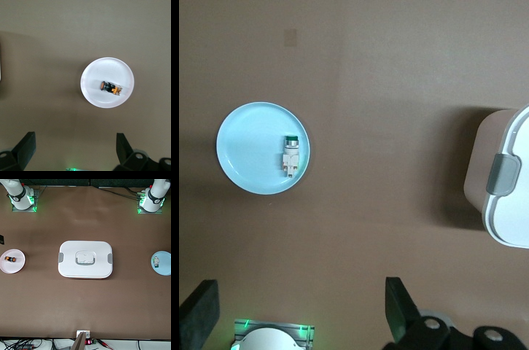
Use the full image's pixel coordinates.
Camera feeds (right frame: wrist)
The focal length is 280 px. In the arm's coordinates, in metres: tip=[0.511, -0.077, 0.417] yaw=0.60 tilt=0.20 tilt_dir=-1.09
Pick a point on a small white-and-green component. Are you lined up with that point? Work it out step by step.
Small white-and-green component: pixel (290, 157)
Spot straight below the gripper: (321, 149)
Error right in the picture ≈ -0.059 m
Error up in the picture ≈ -0.008 m
Picture right, in the arm's axes = (cos(yaw), sin(yaw)) = (cos(0.60), sin(0.60)) = (0.825, 0.565)
Picture up, in the arm's axes = (-sin(yaw), cos(yaw)) = (-0.565, 0.825)
Move = error right × picture right + error up × picture up = -0.059 × (0.825, 0.565) + (-0.008) × (-0.565, 0.825) = (-0.044, -0.040) m
New position = tip + move = (0.511, -0.077) + (-0.044, -0.040) = (0.467, -0.117) m
Distance to move = √((-0.044)² + (-0.040)²) = 0.059 m
Lined up (within 0.02 m)? 0.059 ≥ 0.02, so no
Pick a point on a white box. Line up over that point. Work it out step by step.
White box: pixel (523, 182)
Spot straight below the gripper: (321, 149)
Error right in the picture ≈ 0.316 m
Error up in the picture ≈ -0.029 m
Picture right, in the arm's axes = (cos(yaw), sin(yaw)) = (cos(0.60), sin(0.60)) = (0.825, 0.565)
Picture up, in the arm's axes = (-sin(yaw), cos(yaw)) = (-0.565, 0.825)
Move = error right × picture right + error up × picture up = 0.316 × (0.825, 0.565) + (-0.029) × (-0.565, 0.825) = (0.277, 0.155) m
New position = tip + move = (0.511, -0.077) + (0.277, 0.155) = (0.788, 0.078) m
Distance to move = √(0.277² + 0.155²) = 0.317 m
Lined up already (within 0.02 m)? 0.317 ≥ 0.02, so no
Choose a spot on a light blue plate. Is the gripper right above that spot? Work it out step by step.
Light blue plate: pixel (249, 153)
Spot straight below the gripper: (321, 149)
Error right in the picture ≈ -0.145 m
Error up in the picture ≈ -0.006 m
Picture right, in the arm's axes = (cos(yaw), sin(yaw)) = (cos(0.60), sin(0.60)) = (0.825, 0.565)
Picture up, in the arm's axes = (-sin(yaw), cos(yaw)) = (-0.565, 0.825)
Move = error right × picture right + error up × picture up = -0.145 × (0.825, 0.565) + (-0.006) × (-0.565, 0.825) = (-0.116, -0.087) m
New position = tip + move = (0.511, -0.077) + (-0.116, -0.087) = (0.395, -0.164) m
Distance to move = √((-0.116)² + (-0.087)²) = 0.145 m
Lined up (within 0.02 m)? 0.145 ≥ 0.02, so no
